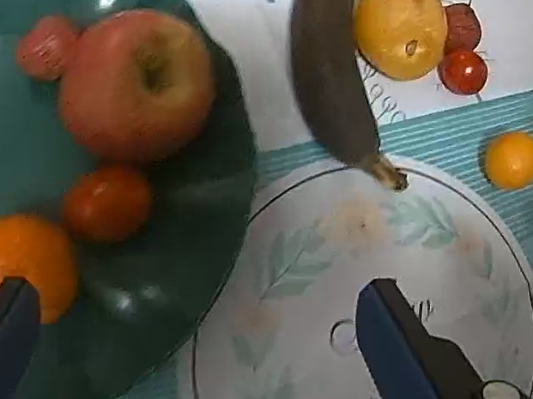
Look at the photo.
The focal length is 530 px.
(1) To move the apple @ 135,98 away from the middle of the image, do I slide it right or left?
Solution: Left
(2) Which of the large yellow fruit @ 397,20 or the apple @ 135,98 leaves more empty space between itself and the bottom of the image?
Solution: The large yellow fruit
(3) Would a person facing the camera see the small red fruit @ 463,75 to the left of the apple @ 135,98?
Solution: Yes
